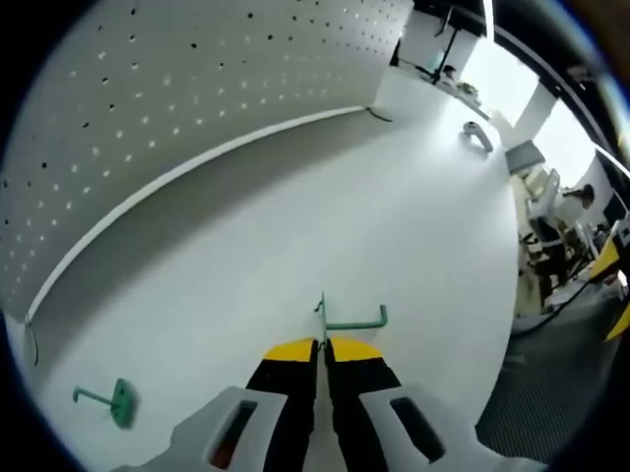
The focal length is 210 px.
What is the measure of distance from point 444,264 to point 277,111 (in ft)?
0.84

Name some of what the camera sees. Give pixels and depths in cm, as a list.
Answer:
- green hook (353, 325): 13.4 cm
- white pegboard mounting plate (177, 88): 10.9 cm
- white table (394, 216): 19.7 cm

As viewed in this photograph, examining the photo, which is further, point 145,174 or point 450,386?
point 145,174

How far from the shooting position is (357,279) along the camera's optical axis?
0.507 ft

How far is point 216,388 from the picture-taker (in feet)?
0.31

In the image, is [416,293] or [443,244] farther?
[443,244]

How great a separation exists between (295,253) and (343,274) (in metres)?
0.04

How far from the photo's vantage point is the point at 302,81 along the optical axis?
0.20 metres

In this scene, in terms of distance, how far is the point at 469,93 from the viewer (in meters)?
2.07

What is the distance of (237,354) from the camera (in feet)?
0.36

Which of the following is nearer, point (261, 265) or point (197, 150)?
point (261, 265)

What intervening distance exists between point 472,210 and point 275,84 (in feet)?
1.01

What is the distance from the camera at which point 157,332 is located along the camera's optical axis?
0.336ft

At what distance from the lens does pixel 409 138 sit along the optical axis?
12.40 inches

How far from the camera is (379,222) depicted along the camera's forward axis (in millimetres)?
189

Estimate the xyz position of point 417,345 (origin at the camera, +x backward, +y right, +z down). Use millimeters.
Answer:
(-133, 76, 81)

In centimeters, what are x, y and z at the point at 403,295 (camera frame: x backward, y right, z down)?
(-15.4, 6.8, 4.4)

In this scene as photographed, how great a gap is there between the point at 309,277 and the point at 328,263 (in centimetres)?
1.9
